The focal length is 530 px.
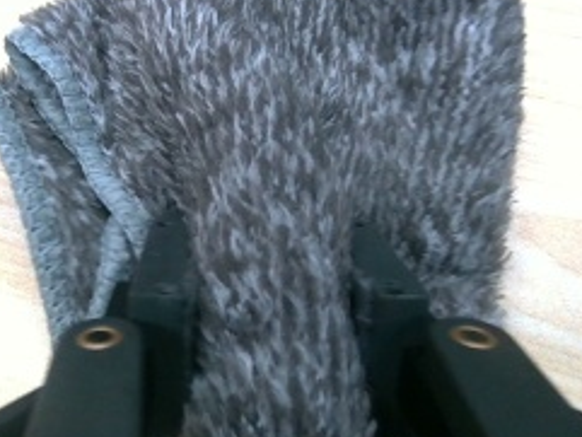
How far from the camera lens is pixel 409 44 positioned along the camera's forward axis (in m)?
0.120

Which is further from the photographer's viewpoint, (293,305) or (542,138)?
(542,138)

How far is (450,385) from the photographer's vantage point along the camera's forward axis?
6.4 cm

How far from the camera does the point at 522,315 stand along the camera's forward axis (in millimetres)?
119

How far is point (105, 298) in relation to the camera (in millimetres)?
89

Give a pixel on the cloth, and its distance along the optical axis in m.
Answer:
[278, 281], 0.081 m

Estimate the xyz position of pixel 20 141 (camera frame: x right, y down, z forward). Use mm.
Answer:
(-55, -16, 99)

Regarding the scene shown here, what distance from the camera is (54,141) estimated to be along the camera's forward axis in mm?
102

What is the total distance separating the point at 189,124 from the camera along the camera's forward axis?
95 millimetres

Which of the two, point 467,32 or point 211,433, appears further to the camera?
point 467,32

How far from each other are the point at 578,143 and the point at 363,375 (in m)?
0.093

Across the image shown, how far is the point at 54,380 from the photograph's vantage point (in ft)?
0.185

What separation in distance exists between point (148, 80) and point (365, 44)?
0.049 meters

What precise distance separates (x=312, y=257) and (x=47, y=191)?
0.170ft

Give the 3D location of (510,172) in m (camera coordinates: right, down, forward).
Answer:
(0.041, -0.009, 0.107)

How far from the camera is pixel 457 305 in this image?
0.094 m

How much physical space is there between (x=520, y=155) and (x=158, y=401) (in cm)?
10.6

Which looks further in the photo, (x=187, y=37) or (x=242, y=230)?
(x=187, y=37)
